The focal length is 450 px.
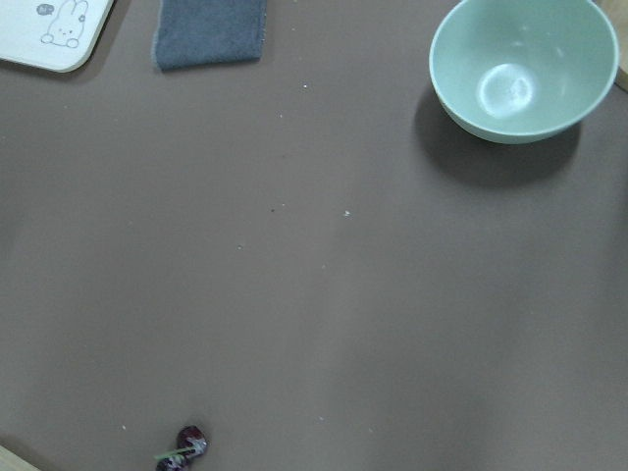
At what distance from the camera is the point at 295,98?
449mm

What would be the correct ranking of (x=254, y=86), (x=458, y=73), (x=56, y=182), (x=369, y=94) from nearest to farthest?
(x=458, y=73), (x=369, y=94), (x=254, y=86), (x=56, y=182)

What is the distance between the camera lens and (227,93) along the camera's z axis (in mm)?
470

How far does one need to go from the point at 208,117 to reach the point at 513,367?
0.366 meters

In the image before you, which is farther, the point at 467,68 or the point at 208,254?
the point at 208,254

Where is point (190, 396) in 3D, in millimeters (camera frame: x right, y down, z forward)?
(-112, 147, 409)

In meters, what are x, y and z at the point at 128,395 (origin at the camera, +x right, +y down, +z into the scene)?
(-0.175, 0.152, 0.424)

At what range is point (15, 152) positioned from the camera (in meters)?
0.524

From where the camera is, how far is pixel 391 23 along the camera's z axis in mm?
441

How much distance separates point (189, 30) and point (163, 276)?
264 millimetres

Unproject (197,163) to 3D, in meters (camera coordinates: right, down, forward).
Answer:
(-0.119, -0.072, 0.460)

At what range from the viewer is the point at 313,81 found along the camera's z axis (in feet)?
1.468

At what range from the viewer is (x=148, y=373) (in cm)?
42.4

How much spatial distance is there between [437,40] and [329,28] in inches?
5.28

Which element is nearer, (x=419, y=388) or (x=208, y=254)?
(x=419, y=388)

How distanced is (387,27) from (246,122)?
0.165m

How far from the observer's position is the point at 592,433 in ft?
1.079

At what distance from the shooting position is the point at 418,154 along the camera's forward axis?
15.96 inches

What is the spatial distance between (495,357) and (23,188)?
1.693ft

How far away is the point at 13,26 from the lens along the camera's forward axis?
570mm

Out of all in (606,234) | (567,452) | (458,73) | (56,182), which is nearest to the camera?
(567,452)

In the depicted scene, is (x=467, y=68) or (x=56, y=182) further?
(x=56, y=182)

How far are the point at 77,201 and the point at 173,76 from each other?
17.0cm
